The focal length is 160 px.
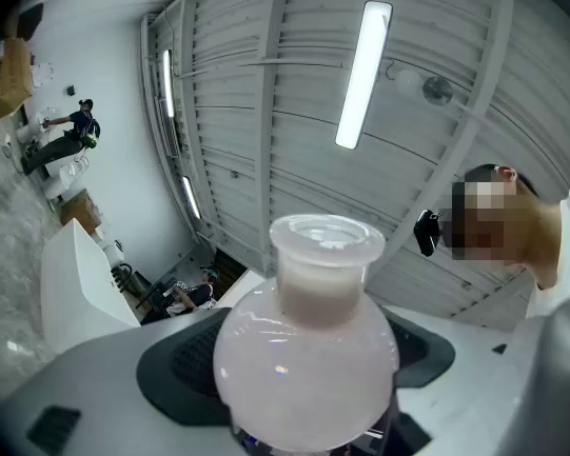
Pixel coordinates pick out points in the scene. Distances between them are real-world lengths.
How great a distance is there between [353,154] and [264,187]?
4.376 ft

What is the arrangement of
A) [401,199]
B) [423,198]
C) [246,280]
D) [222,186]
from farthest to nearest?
[246,280] → [222,186] → [401,199] → [423,198]

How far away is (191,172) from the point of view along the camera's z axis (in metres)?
3.49

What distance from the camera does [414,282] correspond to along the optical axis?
1856mm

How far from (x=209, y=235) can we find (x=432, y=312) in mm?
5873

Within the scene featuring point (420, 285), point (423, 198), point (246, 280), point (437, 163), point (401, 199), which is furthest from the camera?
point (246, 280)

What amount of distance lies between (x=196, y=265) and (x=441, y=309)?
713.7 cm

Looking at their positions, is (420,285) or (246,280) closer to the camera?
(420,285)

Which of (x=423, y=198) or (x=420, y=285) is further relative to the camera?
(x=420, y=285)

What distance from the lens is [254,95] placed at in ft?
5.42

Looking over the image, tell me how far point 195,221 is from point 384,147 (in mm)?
5229

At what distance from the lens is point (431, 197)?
1118 mm

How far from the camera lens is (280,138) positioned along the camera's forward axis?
183.5cm

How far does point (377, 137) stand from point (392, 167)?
1.097 feet

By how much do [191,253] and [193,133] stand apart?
4579 millimetres

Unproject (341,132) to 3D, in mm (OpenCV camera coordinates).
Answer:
(444, -781, 1124)

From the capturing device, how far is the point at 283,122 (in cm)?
168.5

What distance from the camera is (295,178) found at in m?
2.06

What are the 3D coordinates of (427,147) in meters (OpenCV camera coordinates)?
(1.247, -0.735, 1.013)

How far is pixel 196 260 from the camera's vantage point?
569.0 centimetres

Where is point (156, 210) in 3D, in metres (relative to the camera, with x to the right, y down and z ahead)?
(-3.562, -0.507, 3.815)

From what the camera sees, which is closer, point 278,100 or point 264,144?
point 278,100

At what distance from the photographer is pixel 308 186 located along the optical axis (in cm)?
203.6
